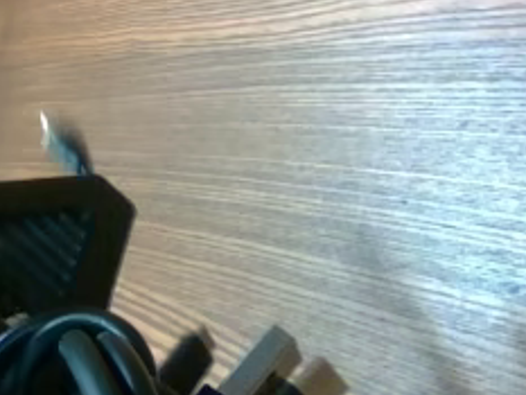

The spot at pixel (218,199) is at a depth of 0.33 m.
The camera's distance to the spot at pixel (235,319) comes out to 0.30 m.
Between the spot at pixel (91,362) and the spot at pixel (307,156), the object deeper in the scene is the spot at pixel (307,156).
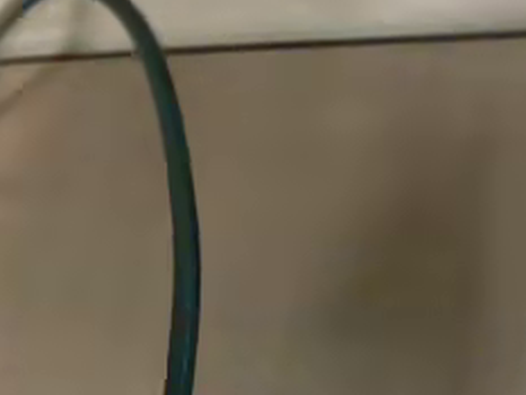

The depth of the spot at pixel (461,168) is 0.15 m.
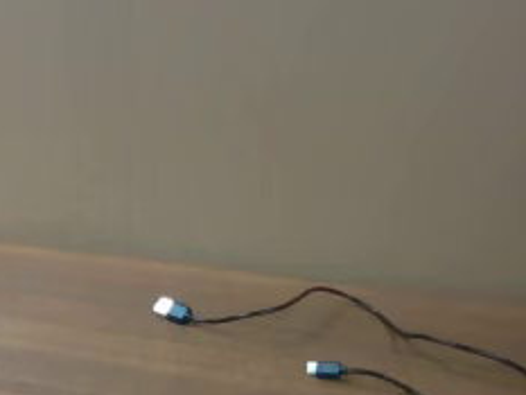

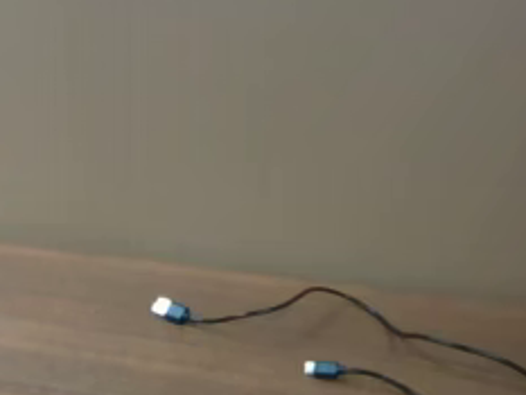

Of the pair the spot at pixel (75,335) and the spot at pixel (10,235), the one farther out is the spot at pixel (10,235).
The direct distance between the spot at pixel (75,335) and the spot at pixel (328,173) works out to 0.25 m.
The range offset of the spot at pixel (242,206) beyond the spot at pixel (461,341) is 0.09 m.
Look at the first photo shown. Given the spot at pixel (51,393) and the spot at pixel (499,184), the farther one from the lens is the spot at pixel (499,184).
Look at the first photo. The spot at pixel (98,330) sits 0.09 m from the camera.
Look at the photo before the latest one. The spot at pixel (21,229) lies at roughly 0.68 m from the camera.
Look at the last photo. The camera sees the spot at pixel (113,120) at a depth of 0.63 m.
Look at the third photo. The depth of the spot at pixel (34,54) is 0.62 m.
